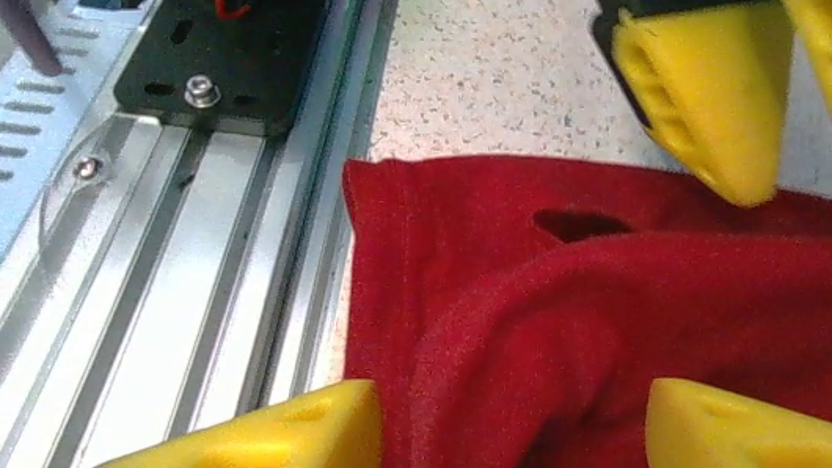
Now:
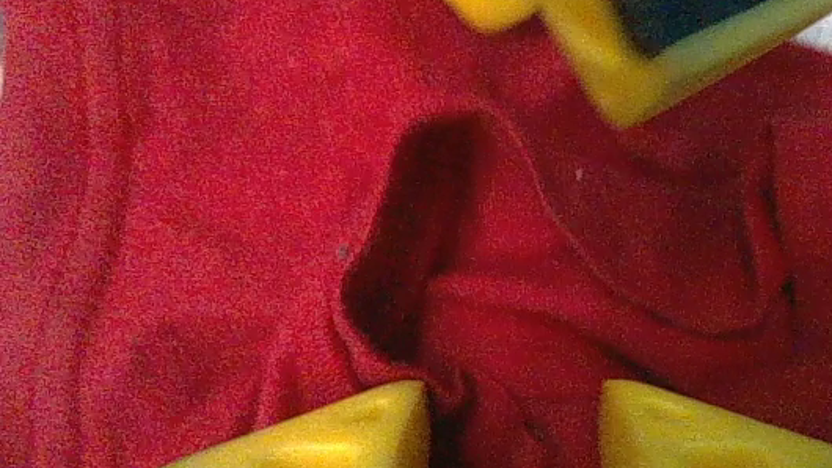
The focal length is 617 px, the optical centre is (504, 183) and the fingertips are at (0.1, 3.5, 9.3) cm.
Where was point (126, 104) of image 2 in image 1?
[424, 246]
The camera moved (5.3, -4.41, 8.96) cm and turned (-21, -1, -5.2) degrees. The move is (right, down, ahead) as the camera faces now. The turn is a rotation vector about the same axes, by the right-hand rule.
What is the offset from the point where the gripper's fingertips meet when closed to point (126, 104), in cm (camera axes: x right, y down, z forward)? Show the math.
Same point in image 1: (424, 246)
Lens distortion: small
Corrected for the turn = (424, 246) rotated by (21, 1, 5.2) degrees = (438, 9)
Shift in x = 438 - 126 = 312 px
Pixels from centre = 438 - 504 = -66 px
Depth = (focal length * move right - pixels from centre * move ahead) / shift = (617 * 5.3 - (-66) * 8.96) / 312 = (3270.1 - (-591.36)) / 312 = 3861.46 / 312 = 12.4 cm
Right of the camera = (x - centre x) * depth / focal length = (126 - 504) * 12.4 / 617 = -7.6 cm
Down from the camera = (y - centre y) * depth / focal length = (104 - 183) * 12.4 / 617 = -1.6 cm
Offset = (right, down, depth) - fingertips = (-7.6, -1.6, 12.4) - (0.1, 3.5, 9.3) = (-7.7, -5.1, 3.1) cm
Would closing now pinch that exact spot? no
